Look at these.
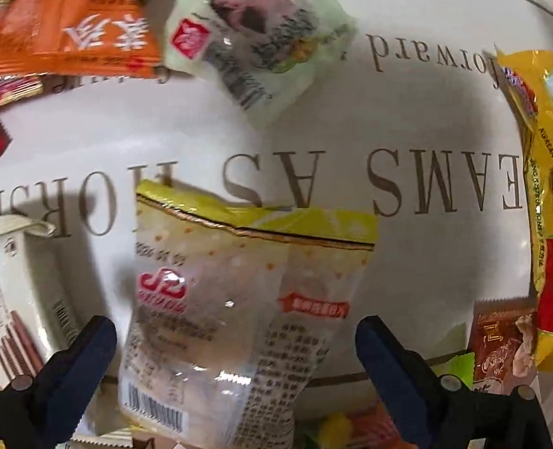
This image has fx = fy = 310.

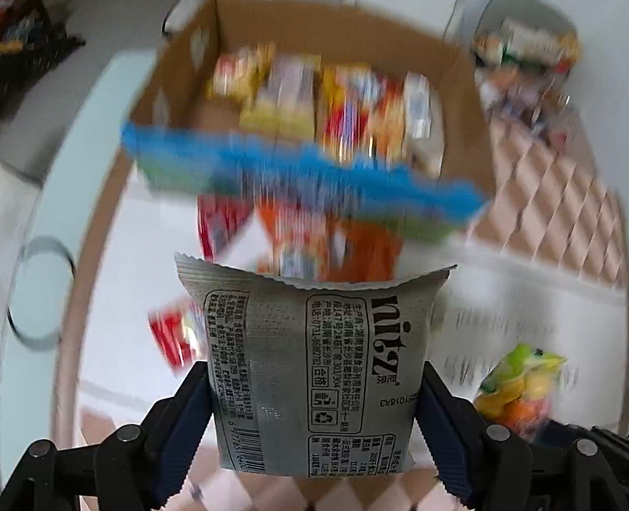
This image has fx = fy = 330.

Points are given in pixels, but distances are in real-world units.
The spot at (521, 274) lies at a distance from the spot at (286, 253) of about 30.9 cm.
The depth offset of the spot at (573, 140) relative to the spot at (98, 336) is 51.0 cm.
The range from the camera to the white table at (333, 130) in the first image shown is 11.2 cm.
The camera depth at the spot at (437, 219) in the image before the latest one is 11.9 cm.
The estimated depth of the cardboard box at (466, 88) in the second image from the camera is 32.3 cm.
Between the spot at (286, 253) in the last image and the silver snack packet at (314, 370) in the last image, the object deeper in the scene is the spot at (286, 253) in the last image.
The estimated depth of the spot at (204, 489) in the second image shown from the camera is 26.3 cm.
